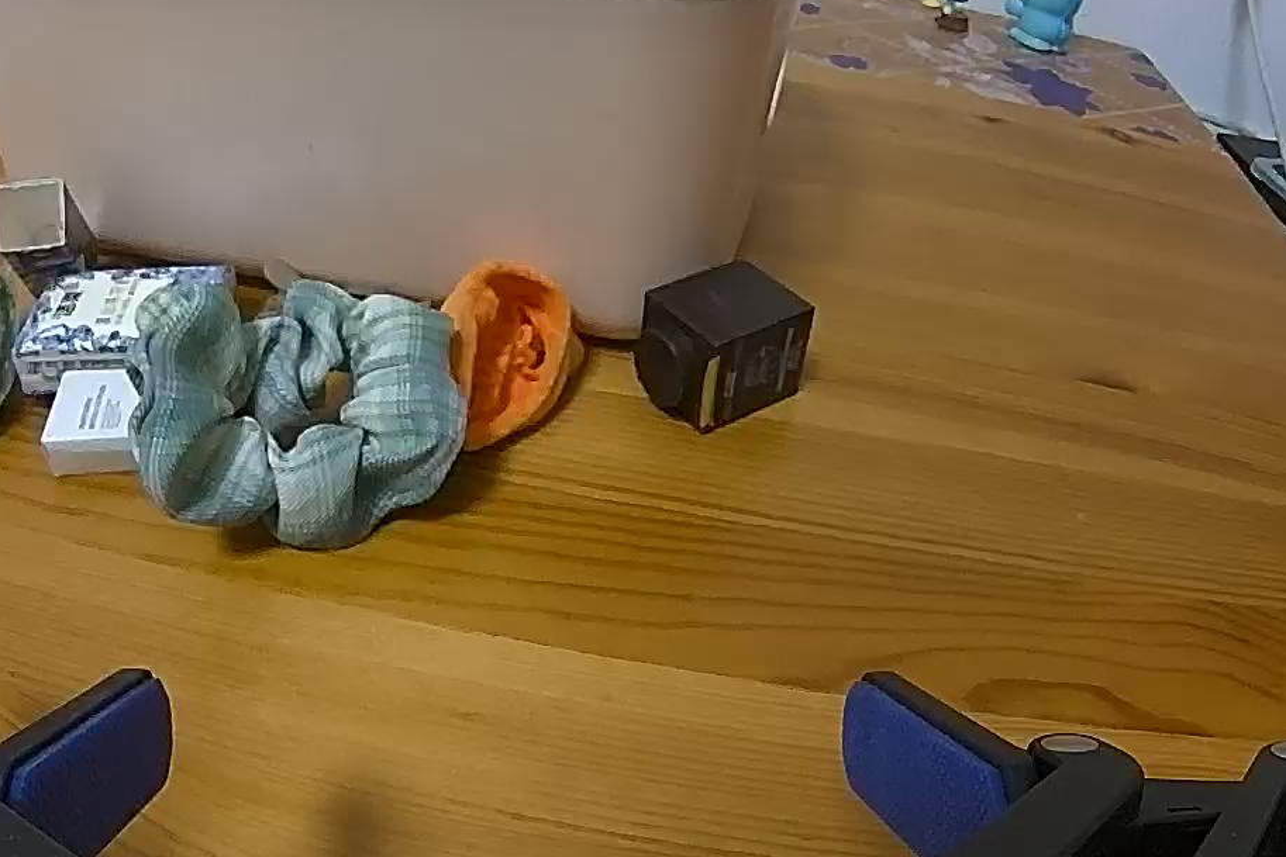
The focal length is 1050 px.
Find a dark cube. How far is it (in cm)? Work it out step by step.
Pixel: (727, 335)
Edges: (638, 373), (813, 313)
Apparent size = √((813 − 638)² + (373 − 313)²) = 185 px
Actual size ≈ 5.4 cm
Distance = focal length × actual size ÷ apparent size = 1050 × 5.4 ÷ 185 = 30.6 cm
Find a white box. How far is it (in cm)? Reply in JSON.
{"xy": [86, 431], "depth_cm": 27.1}
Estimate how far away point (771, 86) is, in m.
0.291
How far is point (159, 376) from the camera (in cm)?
23.1
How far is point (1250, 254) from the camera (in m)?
0.412
